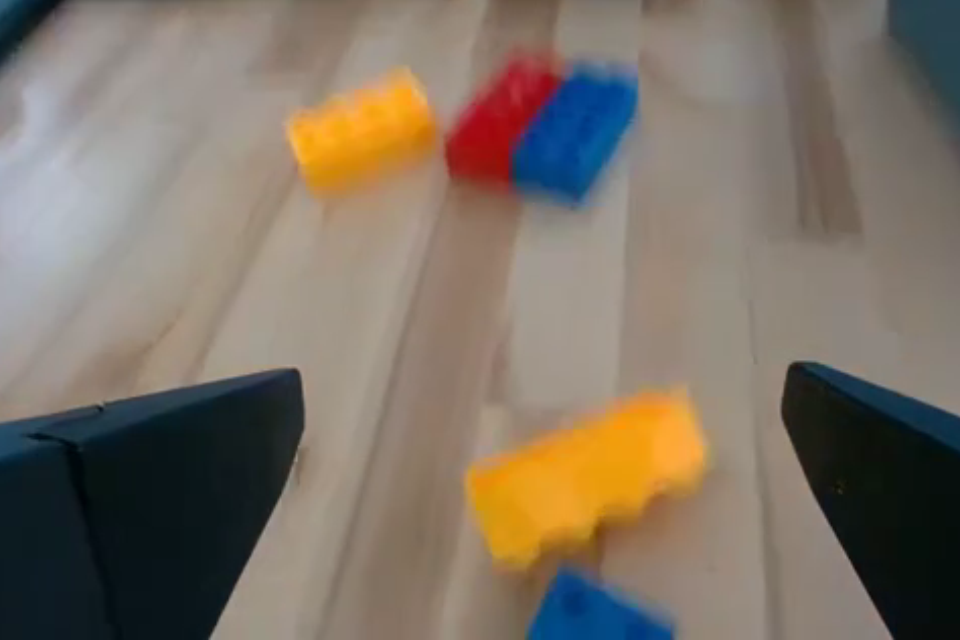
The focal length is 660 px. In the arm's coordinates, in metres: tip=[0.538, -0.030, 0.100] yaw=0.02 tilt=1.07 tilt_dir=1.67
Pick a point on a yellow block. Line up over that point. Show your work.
Yellow block: pixel (588, 474)
Where the gripper would land: (564, 559)
Offset right in the picture ~ 0.008 m
Offset up in the picture ~ 0.020 m
Picture right, in the arm's axes = (cos(yaw), sin(yaw)) = (cos(0.02), sin(0.02)) = (1.000, 0.020)
Picture up, in the arm's axes = (-sin(yaw), cos(yaw)) = (-0.020, 1.000)
Move = offset right * picture right + offset up * picture up = 0.008 * (1.000, 0.020) + 0.020 * (-0.020, 1.000) = (0.008, 0.020) m
New position = tip + move = (0.538, -0.030) + (0.008, 0.020) = (0.546, -0.010) m
Distance to move = sqrt(0.008**2 + 0.020**2) = 0.022 m
Lined up already (within 0.02 m)? 0.022 >= 0.02, so no
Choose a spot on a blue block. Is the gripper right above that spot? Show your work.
Blue block: pixel (576, 130)
Where the gripper would land: (564, 559)
Offset right in the picture ~ 0.018 m
Offset up in the picture ~ 0.168 m
Picture right, in the arm's axes = (cos(yaw), sin(yaw)) = (cos(0.02), sin(0.02)) = (1.000, 0.020)
Picture up, in the arm's axes = (-sin(yaw), cos(yaw)) = (-0.020, 1.000)
Move = offset right * picture right + offset up * picture up = 0.018 * (1.000, 0.020) + 0.168 * (-0.020, 1.000) = (0.015, 0.168) m
New position = tip + move = (0.538, -0.030) + (0.015, 0.168) = (0.553, 0.138) m
Distance to move = sqrt(0.015**2 + 0.168**2) = 0.169 m
Lined up (within 0.02 m)? 0.169 >= 0.02, so no
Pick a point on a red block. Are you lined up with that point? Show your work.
Red block: pixel (497, 114)
Where the gripper would land: (564, 559)
Offset right in the picture ~ -0.014 m
Offset up in the picture ~ 0.183 m
Picture right, in the arm's axes = (cos(yaw), sin(yaw)) = (cos(0.02), sin(0.02)) = (1.000, 0.020)
Picture up, in the arm's axes = (-sin(yaw), cos(yaw)) = (-0.020, 1.000)
Move = offset right * picture right + offset up * picture up = -0.014 * (1.000, 0.020) + 0.183 * (-0.020, 1.000) = (-0.018, 0.183) m
New position = tip + move = (0.538, -0.030) + (-0.018, 0.183) = (0.520, 0.153) m
Distance to move = sqrt((-0.018)**2 + 0.183**2) = 0.184 m
Lined up (within 0.02 m)? 0.184 >= 0.02, so no
